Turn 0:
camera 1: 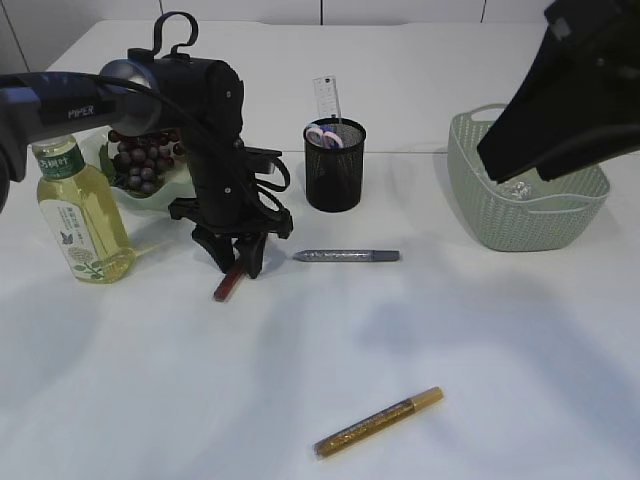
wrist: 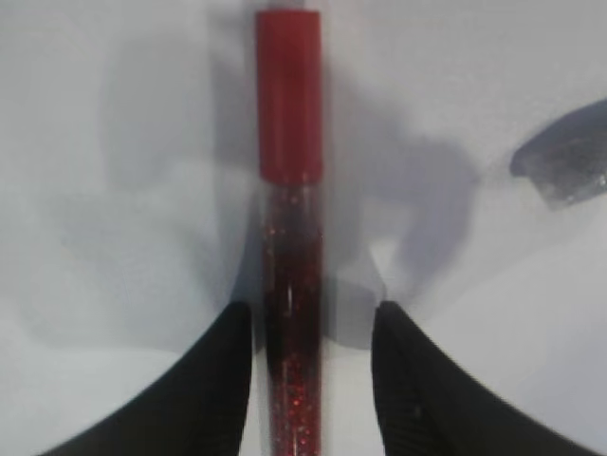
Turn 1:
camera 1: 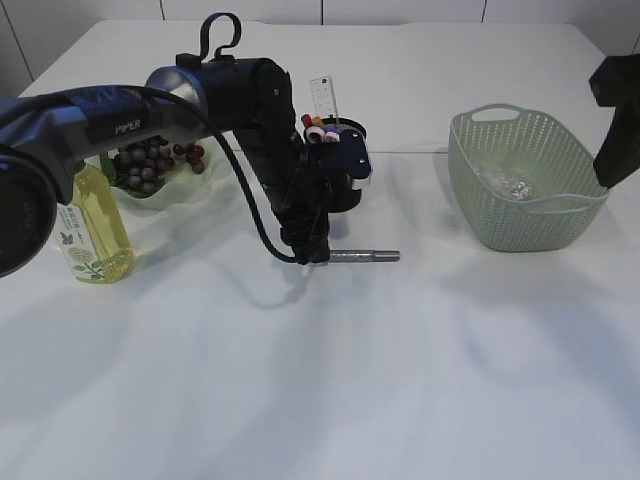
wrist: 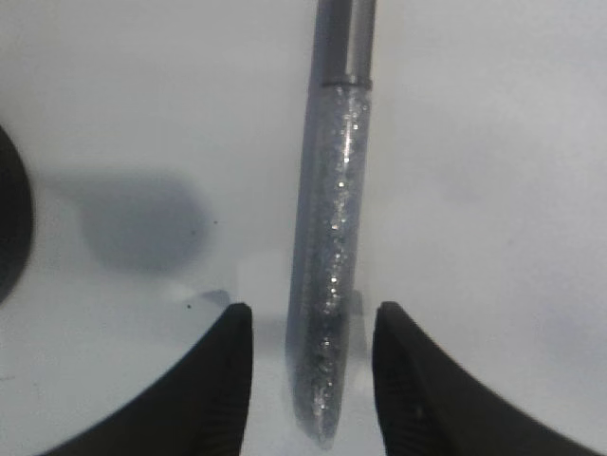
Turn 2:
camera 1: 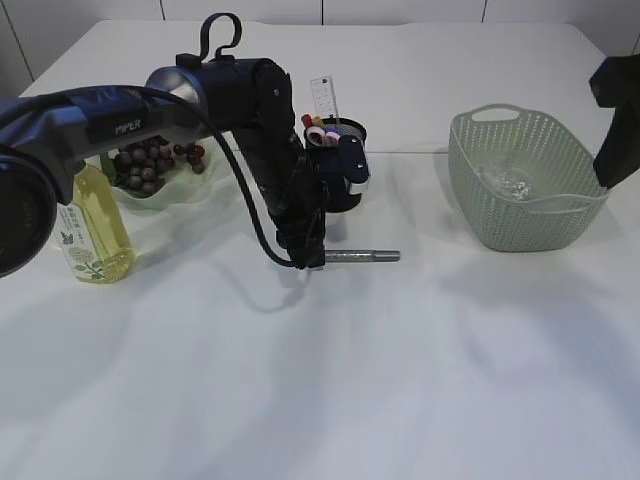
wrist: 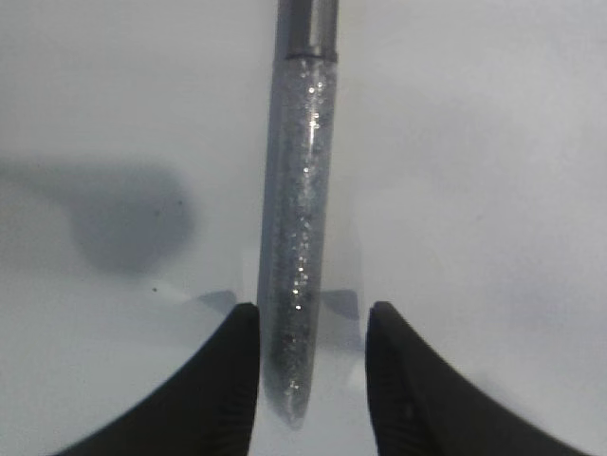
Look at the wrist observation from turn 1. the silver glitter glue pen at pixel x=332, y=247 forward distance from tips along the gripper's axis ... 1.7 centimeters
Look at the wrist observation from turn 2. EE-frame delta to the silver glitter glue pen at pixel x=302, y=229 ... left: 0.3 centimeters, up: 2.3 centimeters, forward: 1.6 centimeters
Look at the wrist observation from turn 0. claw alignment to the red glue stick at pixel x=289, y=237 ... left: 0.6 centimeters, up: 2.9 centimeters
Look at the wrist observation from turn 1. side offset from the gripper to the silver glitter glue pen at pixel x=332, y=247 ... right: 0.6 centimeters
